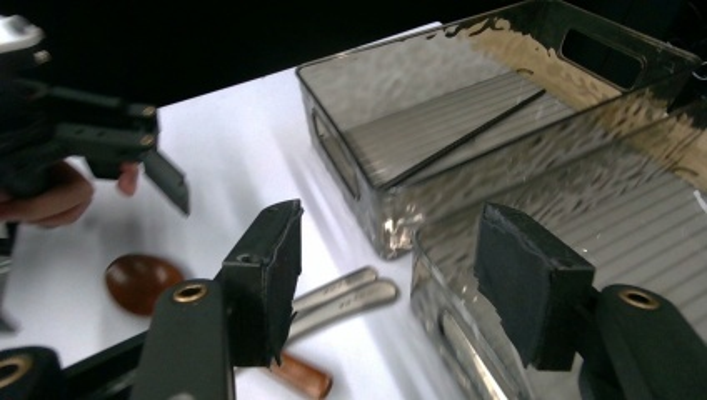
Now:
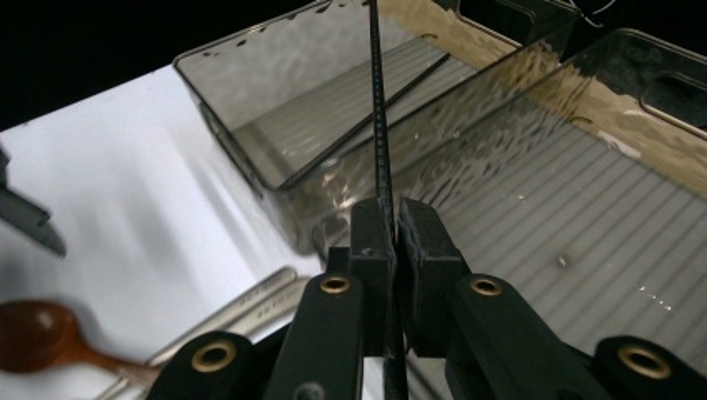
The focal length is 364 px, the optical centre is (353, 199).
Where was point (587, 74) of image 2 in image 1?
[699, 126]
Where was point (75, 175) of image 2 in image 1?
[190, 157]
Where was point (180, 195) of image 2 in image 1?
[278, 187]
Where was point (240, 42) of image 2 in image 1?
[354, 58]
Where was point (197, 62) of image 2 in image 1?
[315, 72]
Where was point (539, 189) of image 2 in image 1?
[630, 234]
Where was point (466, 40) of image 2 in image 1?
[563, 79]
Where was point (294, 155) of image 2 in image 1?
[385, 166]
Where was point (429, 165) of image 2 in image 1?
[526, 191]
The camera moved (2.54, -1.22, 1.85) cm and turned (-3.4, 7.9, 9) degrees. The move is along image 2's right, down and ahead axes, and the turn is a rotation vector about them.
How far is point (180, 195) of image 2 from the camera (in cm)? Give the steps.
Same point in image 1: (278, 187)
Lens distortion: small
With the camera's turn undone = (278, 187) rotated by (3.4, -7.9, -9) degrees = (221, 181)
Shift in x = 221 - 180 = 41 px
Pixels from centre = 221 - 353 = -132 px
Depth = (focal length * move right - pixels from centre * move ahead) / shift = (364 * 2.54 - (-132) * 1.85) / 41 = (924.56 - (-244.2)) / 41 = 1168.76 / 41 = 28.5 cm
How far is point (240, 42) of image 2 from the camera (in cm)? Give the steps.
Same point in image 1: (354, 58)
Lens distortion: small
With the camera's turn undone = (354, 58) rotated by (3.4, -7.9, -9) degrees = (278, 36)
Shift in x = 278 - 240 = 38 px
Pixels from centre = 278 - 353 = -75 px
Depth = (focal length * move right - pixels from centre * move ahead) / shift = (364 * 2.54 - (-75) * 1.85) / 38 = (924.56 - (-138.75)) / 38 = 1063.31 / 38 = 28.0 cm
